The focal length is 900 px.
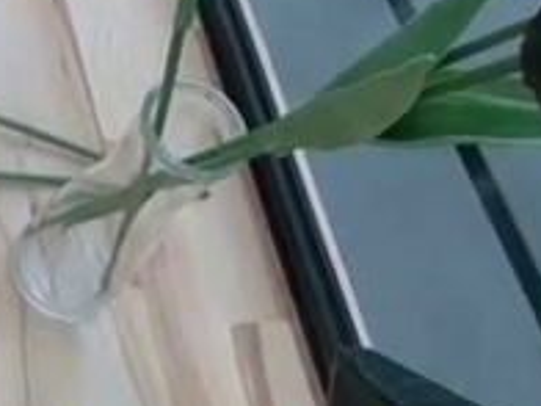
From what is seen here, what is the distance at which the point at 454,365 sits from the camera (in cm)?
186.1

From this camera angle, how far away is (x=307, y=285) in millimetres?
521

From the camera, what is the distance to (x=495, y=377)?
6.272 ft

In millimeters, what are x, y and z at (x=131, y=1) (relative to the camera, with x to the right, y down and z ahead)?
(-91, -129, 575)

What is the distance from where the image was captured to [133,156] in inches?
13.85

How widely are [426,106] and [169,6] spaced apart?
0.350 m

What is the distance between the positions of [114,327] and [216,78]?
19.6 centimetres

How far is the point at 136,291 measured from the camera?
47.4 centimetres

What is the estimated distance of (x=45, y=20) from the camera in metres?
0.528

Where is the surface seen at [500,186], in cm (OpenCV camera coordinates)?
(50.9, -3.5, 223.4)

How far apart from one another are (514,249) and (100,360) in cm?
180.5

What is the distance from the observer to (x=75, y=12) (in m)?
0.545

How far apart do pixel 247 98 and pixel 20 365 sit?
235 mm

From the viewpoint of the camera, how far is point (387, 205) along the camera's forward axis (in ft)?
6.531

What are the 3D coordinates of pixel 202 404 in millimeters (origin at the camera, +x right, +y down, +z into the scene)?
(-36, 105, 465)

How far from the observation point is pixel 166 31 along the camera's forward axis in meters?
0.579
